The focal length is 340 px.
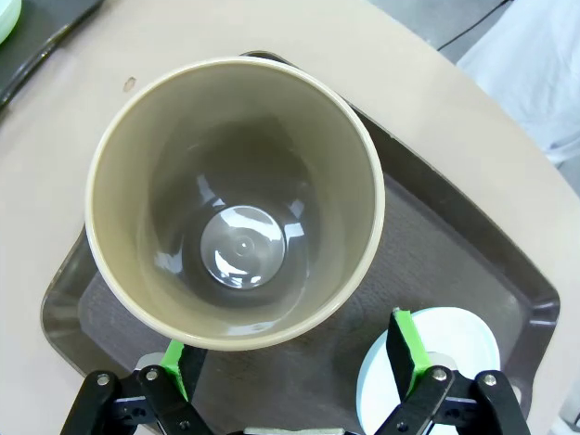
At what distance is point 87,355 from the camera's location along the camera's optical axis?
20.4 cm

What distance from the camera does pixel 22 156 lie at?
0.24 meters

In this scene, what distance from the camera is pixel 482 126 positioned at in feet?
0.99

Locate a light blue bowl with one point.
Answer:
(455,351)

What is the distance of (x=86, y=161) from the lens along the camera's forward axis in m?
0.25

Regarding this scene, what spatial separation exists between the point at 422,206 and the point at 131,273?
0.24 m

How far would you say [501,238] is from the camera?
25.4cm

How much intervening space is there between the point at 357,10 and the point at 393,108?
0.413 feet

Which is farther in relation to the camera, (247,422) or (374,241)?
(247,422)

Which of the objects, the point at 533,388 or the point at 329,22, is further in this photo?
the point at 329,22

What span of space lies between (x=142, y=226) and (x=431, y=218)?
0.23 metres

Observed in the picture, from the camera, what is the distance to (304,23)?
29.7cm

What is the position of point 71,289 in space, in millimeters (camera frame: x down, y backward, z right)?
(54, -215, -166)

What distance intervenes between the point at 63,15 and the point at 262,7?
0.741ft

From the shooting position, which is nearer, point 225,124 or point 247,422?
point 225,124

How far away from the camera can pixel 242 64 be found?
0.10 m

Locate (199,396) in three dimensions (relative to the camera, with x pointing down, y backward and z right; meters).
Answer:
(0.134, -0.222, -0.068)

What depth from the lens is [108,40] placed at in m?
0.27

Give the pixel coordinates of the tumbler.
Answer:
(237, 202)
